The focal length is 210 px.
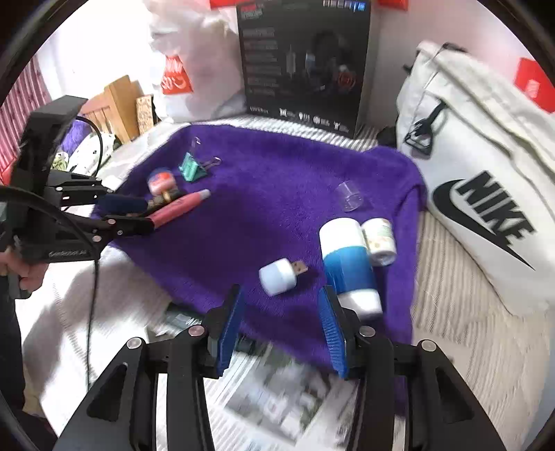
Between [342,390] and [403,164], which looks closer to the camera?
[342,390]

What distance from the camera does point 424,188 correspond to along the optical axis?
0.614ft

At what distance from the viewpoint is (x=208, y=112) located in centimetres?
34.3

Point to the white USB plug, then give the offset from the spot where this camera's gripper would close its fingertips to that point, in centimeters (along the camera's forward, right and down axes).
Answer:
(279, 276), offset (2.3, -0.3, -0.7)

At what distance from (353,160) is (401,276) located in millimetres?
141

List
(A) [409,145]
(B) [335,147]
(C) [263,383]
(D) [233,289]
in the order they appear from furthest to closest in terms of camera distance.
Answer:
(B) [335,147] > (A) [409,145] > (C) [263,383] > (D) [233,289]

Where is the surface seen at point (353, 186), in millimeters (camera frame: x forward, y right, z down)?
(198, 70, -48)

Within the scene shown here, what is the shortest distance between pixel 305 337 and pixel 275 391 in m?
0.057

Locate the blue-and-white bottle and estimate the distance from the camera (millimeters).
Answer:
(349, 264), 141 millimeters

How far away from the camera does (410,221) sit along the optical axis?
0.168m

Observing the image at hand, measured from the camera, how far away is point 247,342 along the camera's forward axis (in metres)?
0.138

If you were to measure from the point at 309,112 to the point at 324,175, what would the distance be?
0.146 metres

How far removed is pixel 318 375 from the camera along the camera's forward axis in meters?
0.131

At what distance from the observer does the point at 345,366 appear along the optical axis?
0.209 feet

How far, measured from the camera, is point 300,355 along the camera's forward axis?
0.381 feet

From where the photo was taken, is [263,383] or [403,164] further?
[403,164]

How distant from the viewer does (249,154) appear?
0.266m

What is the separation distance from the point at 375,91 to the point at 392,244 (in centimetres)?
29.7

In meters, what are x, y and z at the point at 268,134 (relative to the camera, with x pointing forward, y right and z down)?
(0.249, -0.018, -0.129)
